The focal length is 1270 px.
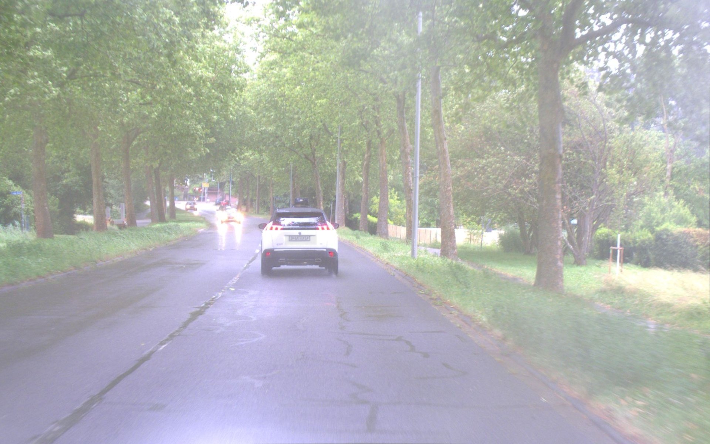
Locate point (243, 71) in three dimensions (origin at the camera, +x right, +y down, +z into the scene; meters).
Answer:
(-5.17, -6.84, 59.86)

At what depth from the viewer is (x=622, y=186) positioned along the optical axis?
57484 mm

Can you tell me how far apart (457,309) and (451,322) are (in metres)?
2.03

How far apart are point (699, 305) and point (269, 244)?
12.5 meters

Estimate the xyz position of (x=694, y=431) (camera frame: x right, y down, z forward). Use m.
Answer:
(2.28, 1.42, 8.43)

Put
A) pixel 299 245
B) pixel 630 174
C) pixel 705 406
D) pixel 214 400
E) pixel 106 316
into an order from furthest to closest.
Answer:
1. pixel 630 174
2. pixel 299 245
3. pixel 106 316
4. pixel 214 400
5. pixel 705 406

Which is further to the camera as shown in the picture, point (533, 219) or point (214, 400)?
point (533, 219)

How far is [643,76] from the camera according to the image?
91.4 ft

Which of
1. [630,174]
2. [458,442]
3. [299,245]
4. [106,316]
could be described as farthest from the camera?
[630,174]

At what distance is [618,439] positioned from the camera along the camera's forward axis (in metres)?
8.68

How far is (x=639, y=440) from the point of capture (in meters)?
8.39

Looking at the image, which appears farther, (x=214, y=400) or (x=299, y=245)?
(x=299, y=245)

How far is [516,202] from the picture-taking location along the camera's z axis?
69998 millimetres

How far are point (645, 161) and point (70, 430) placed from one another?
58.0 meters

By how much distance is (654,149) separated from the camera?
2493 inches

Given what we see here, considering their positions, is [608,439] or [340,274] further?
[340,274]

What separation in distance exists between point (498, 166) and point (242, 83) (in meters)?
13.2

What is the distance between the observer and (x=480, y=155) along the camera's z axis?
71.5 meters

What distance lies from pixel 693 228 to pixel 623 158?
13868 millimetres

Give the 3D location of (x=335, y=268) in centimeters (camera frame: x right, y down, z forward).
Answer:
(-38, 113, 2809)

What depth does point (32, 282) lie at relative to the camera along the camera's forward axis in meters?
24.3

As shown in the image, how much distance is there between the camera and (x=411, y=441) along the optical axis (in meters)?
8.63

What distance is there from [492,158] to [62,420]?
2210 inches
